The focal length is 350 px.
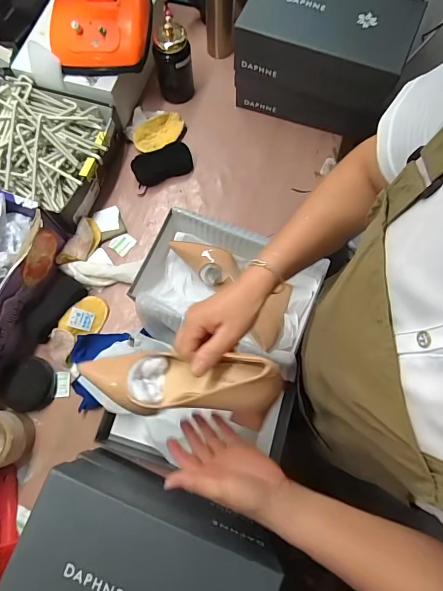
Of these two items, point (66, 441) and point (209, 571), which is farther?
point (66, 441)

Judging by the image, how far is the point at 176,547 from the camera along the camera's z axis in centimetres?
41.3

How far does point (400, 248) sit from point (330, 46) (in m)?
0.510

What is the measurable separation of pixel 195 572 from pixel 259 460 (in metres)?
0.144

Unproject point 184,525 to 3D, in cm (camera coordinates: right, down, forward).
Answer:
(-4.5, 27.6, 43.3)

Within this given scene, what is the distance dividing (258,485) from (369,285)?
241 mm

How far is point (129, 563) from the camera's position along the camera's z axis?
0.411 meters

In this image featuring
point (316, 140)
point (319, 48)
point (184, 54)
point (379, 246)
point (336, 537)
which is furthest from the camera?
point (316, 140)

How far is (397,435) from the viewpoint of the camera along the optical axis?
0.280 m

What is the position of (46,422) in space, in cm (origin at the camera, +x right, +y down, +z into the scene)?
(-31.5, 22.7, 63.2)

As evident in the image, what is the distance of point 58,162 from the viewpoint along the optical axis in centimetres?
66.2

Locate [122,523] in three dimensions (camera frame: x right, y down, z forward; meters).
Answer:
(-0.117, 0.266, 0.418)

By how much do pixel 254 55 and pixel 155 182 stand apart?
0.994 feet

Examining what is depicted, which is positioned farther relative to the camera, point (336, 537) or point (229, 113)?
point (229, 113)

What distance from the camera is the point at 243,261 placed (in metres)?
0.647

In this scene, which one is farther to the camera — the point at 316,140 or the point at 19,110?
the point at 316,140

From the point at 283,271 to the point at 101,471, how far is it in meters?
0.375

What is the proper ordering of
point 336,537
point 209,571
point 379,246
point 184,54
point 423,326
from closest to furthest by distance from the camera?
1. point 423,326
2. point 379,246
3. point 336,537
4. point 209,571
5. point 184,54

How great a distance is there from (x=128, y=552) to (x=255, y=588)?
0.489ft

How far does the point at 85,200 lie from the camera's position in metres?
0.682

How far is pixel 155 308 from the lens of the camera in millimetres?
580

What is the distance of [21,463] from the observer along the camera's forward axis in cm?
61.1

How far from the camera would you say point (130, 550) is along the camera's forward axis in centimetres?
41.4
